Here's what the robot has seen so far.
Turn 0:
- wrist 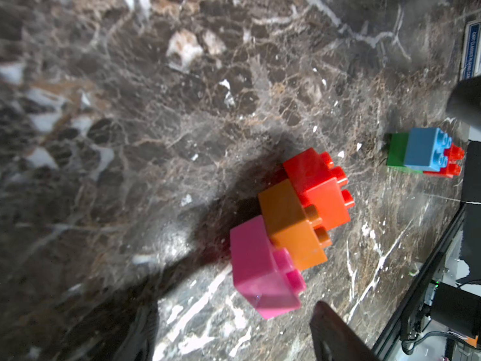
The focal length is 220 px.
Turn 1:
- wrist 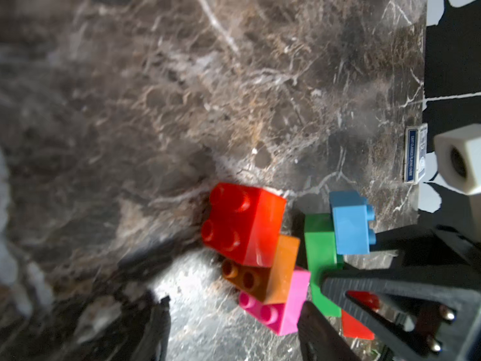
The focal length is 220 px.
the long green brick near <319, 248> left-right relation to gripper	right
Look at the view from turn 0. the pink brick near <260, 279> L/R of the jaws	right
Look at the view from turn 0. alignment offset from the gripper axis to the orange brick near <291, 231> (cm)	right 2.7, up 2.9
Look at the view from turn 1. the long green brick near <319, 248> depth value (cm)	15.0
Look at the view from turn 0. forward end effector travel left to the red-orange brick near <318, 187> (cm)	3.1
